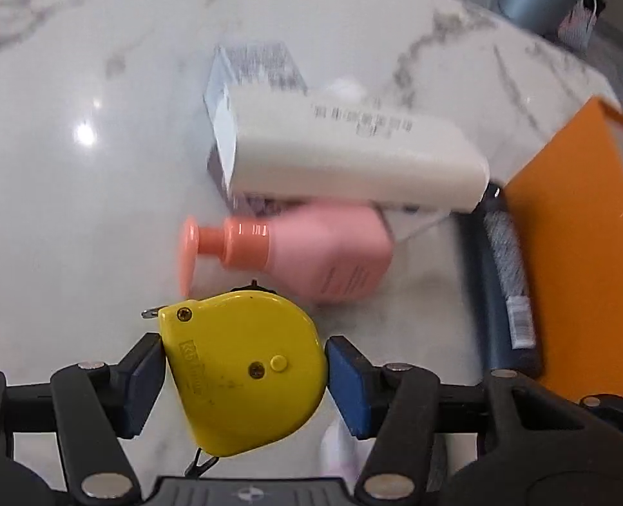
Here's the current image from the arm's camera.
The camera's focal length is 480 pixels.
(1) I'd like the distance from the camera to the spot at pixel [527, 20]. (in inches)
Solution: ~58.8 inches
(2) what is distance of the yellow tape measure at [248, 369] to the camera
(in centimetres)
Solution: ~14.2 centimetres
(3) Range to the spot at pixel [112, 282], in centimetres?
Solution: ~22.6 centimetres
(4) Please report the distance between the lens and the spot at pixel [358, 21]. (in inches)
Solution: ~16.2 inches
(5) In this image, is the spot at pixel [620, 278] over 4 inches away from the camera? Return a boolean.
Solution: true
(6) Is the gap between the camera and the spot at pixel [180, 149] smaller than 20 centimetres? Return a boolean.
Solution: false
